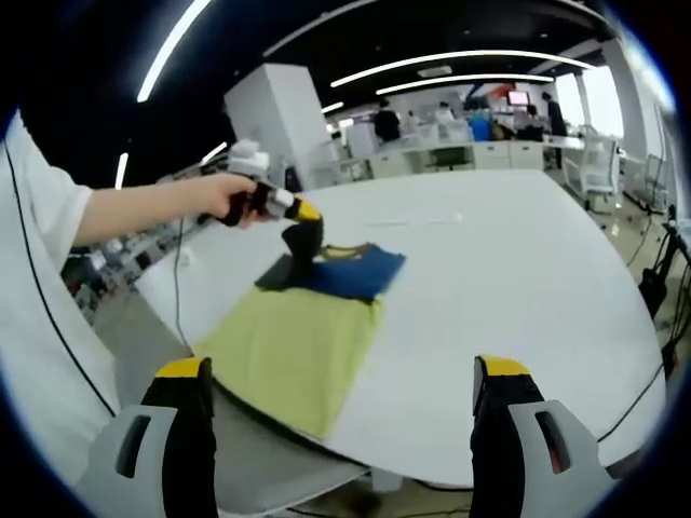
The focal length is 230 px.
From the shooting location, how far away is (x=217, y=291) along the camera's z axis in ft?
2.040

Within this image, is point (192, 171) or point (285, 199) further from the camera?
point (192, 171)

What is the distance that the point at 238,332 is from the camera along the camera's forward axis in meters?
0.424

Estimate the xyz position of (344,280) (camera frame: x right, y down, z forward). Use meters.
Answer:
(0.007, 0.042, 0.472)

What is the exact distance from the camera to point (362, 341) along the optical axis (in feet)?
1.059

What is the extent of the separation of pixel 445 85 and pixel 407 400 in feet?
30.894

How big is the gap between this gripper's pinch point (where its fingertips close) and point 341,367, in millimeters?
189

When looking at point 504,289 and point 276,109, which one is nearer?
point 504,289

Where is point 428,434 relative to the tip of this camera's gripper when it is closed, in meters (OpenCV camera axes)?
(0.081, 0.130, 0.051)

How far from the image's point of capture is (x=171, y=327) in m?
0.517

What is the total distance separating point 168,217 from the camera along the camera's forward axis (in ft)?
0.814

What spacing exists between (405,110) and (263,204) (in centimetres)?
882.5

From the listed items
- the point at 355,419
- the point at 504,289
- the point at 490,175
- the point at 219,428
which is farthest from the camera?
the point at 490,175

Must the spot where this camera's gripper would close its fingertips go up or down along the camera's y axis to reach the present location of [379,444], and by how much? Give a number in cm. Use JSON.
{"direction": "down", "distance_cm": 14.4}

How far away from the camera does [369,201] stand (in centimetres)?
91.0

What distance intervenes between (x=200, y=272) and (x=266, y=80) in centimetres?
293.4

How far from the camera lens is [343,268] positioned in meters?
0.515

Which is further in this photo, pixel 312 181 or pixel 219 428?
pixel 312 181

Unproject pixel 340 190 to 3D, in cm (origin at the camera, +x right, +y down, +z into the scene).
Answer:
(-0.6, -38.8, 124.7)

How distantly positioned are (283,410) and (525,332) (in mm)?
346

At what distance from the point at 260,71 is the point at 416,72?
5066mm

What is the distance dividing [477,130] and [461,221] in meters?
2.080

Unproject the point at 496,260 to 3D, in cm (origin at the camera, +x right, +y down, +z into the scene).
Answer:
(30.0, 0.2, 37.4)

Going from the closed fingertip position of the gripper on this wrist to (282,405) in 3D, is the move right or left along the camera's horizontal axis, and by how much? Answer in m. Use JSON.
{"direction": "left", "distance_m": 0.092}

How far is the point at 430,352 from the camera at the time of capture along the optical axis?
272 mm

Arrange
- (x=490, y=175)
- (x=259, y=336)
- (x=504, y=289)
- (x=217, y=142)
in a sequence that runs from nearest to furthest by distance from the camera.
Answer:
(x=504, y=289) → (x=259, y=336) → (x=490, y=175) → (x=217, y=142)

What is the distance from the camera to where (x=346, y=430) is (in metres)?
0.212
